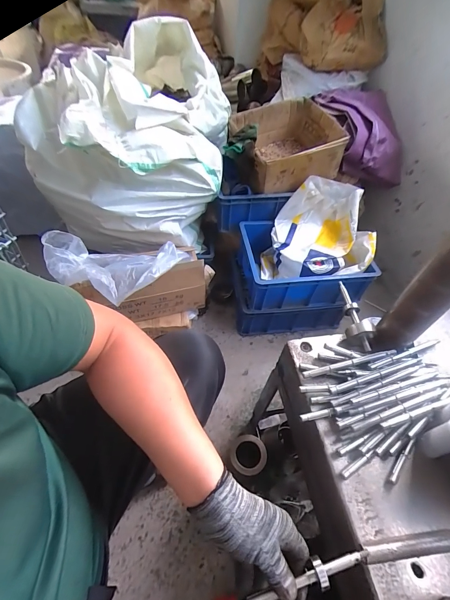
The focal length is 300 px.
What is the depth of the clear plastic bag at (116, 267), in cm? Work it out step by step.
Edge pixels: (42, 244), (192, 259)
Actual size ~ 38.7 cm
Apparent size = sqrt((192 - 42)**2 + (259 - 244)**2) = 151 px
Depth = focal length * actual size / apparent size = 300 * 38.7 / 151 = 76.9 cm
